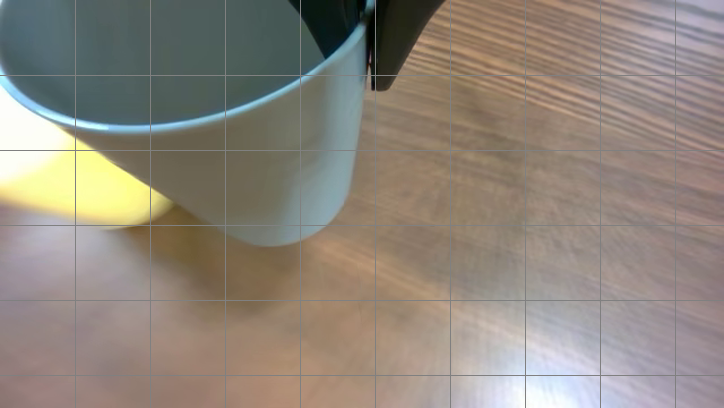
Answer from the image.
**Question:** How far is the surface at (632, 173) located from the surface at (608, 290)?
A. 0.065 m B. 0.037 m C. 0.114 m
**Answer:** A

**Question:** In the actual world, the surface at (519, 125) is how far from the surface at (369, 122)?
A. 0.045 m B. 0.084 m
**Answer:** B

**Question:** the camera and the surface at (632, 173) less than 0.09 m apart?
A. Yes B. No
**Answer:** B

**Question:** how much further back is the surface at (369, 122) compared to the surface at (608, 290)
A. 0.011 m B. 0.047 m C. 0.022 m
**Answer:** B

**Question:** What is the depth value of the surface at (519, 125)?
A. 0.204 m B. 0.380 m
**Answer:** A

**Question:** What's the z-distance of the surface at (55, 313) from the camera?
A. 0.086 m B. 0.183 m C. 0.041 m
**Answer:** B

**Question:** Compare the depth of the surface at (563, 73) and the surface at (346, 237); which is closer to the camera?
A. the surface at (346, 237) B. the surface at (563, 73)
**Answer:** A

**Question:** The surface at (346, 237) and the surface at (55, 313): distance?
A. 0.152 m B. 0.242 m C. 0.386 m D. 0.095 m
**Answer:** A

